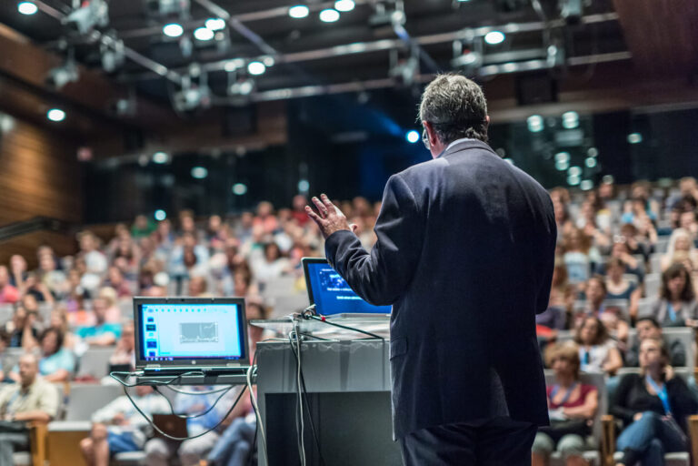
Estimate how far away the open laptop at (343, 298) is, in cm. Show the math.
Edge pixels: (303, 257), (382, 314)
Actual size ~ 28.9 cm
Size in the image = sqrt((382 - 303)**2 + (314 - 257)**2) = 97 px
Focal length ~ 840 px
Depth = focal length * actual size / size in the image = 840 * 28.9 / 97 = 250.3 cm
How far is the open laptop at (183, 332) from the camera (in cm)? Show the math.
Edge pixels: (134, 332), (247, 331)
Actual size ~ 37.6 cm
Size in the image = sqrt((247 - 134)**2 + (332 - 331)**2) = 113 px
Depth = focal length * actual size / size in the image = 840 * 37.6 / 113 = 279.5 cm
